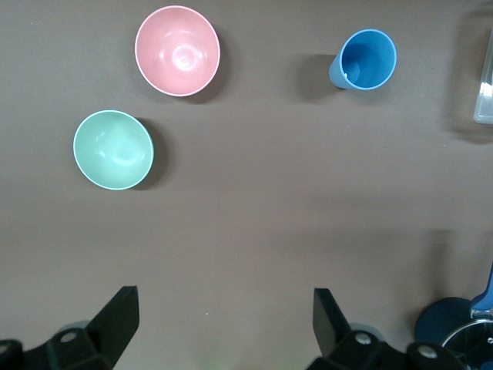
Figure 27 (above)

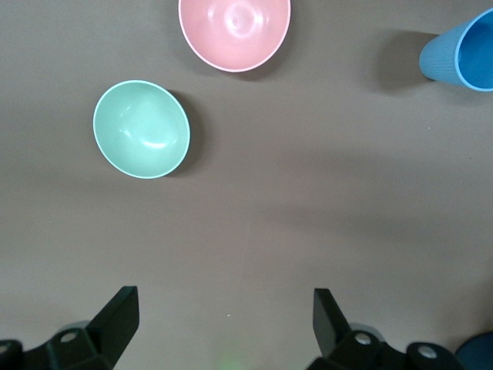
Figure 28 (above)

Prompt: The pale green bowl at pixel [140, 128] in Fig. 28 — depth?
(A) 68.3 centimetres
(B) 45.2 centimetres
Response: B

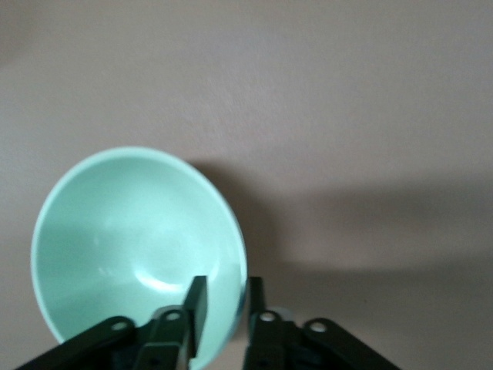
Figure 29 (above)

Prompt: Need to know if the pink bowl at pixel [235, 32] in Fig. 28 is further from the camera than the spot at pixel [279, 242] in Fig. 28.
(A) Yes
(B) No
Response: B

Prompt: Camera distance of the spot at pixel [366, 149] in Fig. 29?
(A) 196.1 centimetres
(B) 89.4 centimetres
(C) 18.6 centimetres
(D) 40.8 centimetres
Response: C

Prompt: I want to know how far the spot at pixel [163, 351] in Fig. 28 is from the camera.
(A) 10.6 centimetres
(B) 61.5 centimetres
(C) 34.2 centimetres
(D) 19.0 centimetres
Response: B

